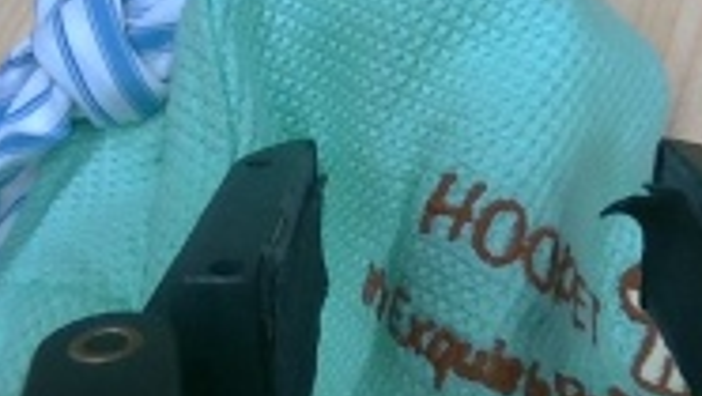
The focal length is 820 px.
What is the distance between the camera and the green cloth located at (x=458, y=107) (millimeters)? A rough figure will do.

122 mm

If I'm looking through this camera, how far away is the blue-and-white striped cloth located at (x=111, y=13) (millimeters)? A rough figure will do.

151 mm

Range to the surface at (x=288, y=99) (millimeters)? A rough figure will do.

123 mm

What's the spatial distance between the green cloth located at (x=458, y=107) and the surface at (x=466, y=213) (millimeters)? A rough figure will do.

16 mm

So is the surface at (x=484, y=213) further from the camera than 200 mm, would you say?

No

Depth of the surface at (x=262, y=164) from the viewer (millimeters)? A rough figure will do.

104 mm

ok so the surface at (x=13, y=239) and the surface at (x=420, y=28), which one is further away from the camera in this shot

The surface at (x=13, y=239)

